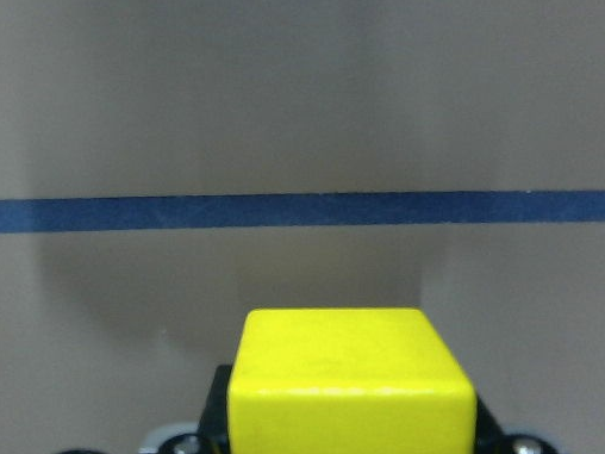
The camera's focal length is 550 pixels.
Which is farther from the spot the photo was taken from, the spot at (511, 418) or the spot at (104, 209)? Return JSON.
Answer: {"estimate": "spot at (511, 418)"}
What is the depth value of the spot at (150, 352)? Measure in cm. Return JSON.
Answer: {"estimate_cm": 17.0}
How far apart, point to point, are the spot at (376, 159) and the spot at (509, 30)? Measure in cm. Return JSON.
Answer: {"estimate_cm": 5.3}
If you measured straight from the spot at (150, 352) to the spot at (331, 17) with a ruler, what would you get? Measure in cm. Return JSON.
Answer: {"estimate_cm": 11.3}
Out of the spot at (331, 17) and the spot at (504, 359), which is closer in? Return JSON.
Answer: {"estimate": "spot at (331, 17)"}
